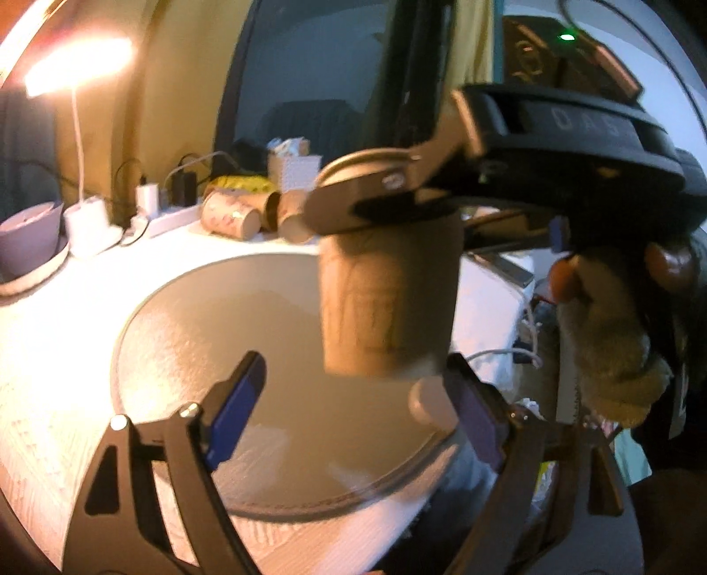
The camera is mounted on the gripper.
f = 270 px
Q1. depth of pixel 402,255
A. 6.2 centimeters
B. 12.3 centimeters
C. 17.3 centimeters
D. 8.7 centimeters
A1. D.

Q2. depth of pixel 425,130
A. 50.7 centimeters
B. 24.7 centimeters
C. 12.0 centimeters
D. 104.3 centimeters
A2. D.

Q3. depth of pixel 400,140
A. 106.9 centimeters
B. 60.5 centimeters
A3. A.

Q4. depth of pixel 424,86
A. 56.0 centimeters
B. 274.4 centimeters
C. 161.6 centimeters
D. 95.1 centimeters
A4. D.

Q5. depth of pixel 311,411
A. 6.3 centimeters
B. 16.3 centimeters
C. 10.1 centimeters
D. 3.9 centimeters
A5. B.

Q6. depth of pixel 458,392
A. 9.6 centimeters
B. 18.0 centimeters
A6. A.

